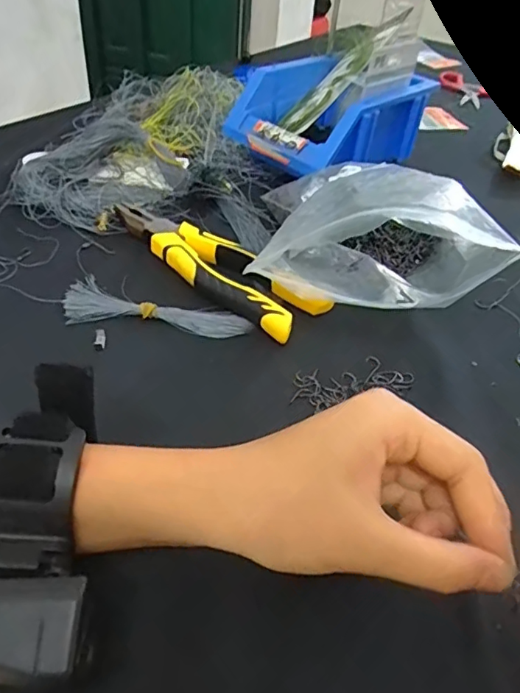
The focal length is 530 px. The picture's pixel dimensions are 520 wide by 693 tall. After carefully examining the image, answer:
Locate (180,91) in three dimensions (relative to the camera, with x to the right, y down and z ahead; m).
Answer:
(-0.081, -0.258, 0.536)

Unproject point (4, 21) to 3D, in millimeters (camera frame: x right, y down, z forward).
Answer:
(-621, -791, 1293)

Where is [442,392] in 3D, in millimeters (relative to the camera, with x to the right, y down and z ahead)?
(113, 28, 329)

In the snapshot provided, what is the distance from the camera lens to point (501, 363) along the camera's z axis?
346 mm

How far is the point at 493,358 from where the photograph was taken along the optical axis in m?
0.35

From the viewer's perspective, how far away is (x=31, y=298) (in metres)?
0.34

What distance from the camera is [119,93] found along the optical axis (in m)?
0.56

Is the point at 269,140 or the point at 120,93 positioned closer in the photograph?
the point at 269,140

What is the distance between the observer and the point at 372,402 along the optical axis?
200mm

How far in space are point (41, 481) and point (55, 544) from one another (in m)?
0.03

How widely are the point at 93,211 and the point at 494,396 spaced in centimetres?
32.9

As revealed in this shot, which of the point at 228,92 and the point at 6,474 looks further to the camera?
the point at 228,92

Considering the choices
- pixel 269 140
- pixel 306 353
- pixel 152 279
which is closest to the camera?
pixel 306 353

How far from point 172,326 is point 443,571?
221 millimetres

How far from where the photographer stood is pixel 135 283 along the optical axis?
1.227 ft

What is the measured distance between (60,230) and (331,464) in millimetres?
320

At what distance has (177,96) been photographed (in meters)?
0.54

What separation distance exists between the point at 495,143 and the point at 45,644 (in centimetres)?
68.0

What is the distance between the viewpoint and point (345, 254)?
39.7cm

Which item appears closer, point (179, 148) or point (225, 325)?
point (225, 325)

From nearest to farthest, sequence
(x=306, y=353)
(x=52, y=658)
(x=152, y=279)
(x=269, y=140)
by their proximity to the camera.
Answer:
(x=52, y=658)
(x=306, y=353)
(x=152, y=279)
(x=269, y=140)

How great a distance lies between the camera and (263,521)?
18.6 cm

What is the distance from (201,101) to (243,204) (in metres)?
0.16
